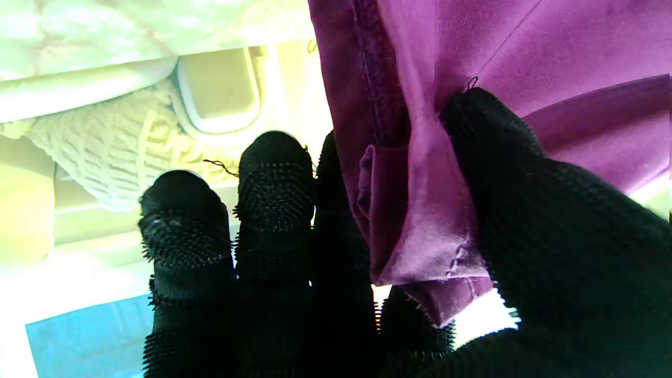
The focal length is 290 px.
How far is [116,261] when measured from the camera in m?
0.31

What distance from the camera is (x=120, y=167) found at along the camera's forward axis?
1.216 feet

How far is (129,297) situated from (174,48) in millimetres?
298

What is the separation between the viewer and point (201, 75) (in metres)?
0.41

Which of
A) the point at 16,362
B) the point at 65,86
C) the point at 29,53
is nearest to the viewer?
the point at 16,362

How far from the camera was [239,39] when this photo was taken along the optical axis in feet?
1.21

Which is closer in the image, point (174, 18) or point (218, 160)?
point (174, 18)

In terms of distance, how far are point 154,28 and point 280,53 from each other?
0.17 m

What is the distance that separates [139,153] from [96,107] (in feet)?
0.27

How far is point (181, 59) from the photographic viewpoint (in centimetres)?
39.4

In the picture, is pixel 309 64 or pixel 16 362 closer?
pixel 16 362

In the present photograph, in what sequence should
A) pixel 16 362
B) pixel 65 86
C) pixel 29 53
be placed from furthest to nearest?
pixel 65 86, pixel 29 53, pixel 16 362

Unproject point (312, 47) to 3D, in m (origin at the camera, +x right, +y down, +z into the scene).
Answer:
(-0.029, -0.215, 0.425)

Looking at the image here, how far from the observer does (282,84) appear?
43.4 centimetres

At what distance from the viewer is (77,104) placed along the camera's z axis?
371 mm

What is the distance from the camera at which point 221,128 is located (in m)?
0.42

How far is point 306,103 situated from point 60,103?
1.042ft

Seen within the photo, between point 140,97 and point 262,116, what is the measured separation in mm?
169

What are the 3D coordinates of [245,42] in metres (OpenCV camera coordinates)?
(-0.113, -0.198, 0.376)

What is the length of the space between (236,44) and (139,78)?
0.14 meters

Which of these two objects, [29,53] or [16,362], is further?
[29,53]

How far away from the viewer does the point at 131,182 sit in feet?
1.21

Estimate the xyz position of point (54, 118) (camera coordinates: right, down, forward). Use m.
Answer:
(-0.350, -0.094, 0.357)
